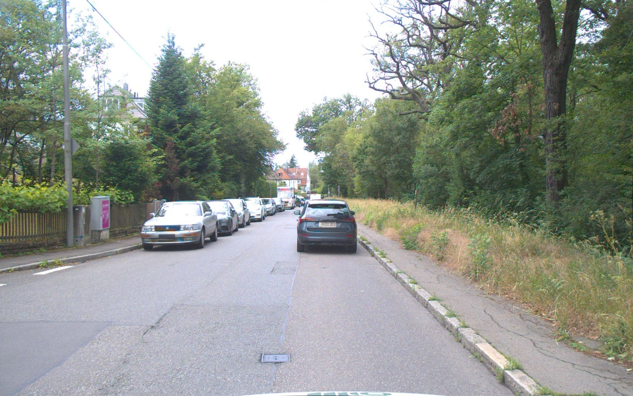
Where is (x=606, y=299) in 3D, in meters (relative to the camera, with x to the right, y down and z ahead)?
(3.03, 1.06, 5.66)

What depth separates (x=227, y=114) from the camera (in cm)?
4360

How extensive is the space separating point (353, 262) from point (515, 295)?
5587 millimetres

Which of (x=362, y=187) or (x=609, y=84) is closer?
(x=609, y=84)

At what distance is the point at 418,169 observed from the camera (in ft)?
122

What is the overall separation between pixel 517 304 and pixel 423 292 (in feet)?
4.69

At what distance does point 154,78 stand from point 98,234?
16.5 metres

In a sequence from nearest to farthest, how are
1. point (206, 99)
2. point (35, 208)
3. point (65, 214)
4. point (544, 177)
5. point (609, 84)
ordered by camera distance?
point (609, 84), point (35, 208), point (65, 214), point (544, 177), point (206, 99)

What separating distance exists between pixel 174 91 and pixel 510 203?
1937cm

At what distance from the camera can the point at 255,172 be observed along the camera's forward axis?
5398 cm

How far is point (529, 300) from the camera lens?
7.07 metres

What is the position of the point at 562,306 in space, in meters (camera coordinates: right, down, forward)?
(2.79, 1.23, 6.16)

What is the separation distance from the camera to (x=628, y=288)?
5513 millimetres

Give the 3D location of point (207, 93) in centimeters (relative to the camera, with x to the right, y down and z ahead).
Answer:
(-927, -785, 4321)

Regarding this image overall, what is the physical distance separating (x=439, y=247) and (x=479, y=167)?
12.7 metres

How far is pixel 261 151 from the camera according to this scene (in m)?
48.1

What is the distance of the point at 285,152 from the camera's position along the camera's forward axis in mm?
52881

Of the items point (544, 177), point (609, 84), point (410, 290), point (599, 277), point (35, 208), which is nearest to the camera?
point (599, 277)

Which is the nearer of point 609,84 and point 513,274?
point 513,274

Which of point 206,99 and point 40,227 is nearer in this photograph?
point 40,227

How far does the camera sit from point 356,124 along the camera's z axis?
76.4 m

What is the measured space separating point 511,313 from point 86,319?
535cm

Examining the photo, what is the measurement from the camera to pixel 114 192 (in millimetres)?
18203
